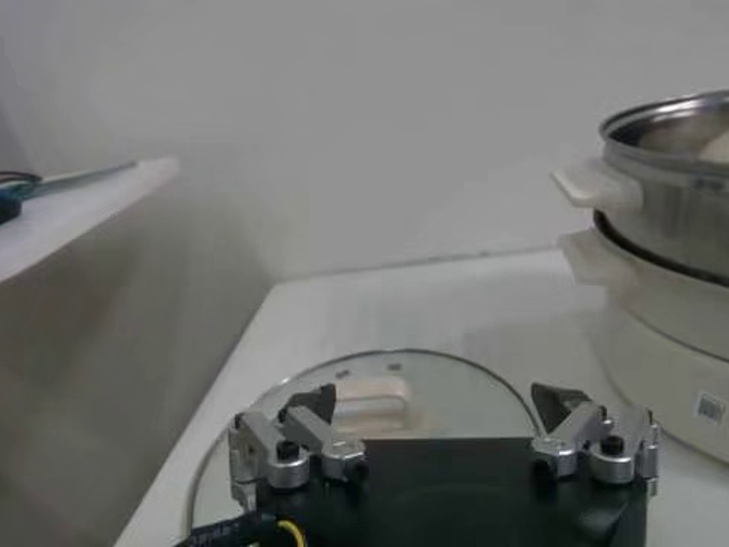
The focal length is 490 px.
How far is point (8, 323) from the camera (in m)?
0.790
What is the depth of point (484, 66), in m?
0.606
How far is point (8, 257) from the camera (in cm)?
32.5
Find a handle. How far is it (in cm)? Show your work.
Pixel: (598, 189)
Endpoints: (557, 185), (638, 185)
Size in pixels = 638 − 557 = 81 px
Physical size ≈ 5.8 cm
Depth = focal length × physical size ÷ size in pixels = 490 × 5.8 ÷ 81 = 35.1 cm
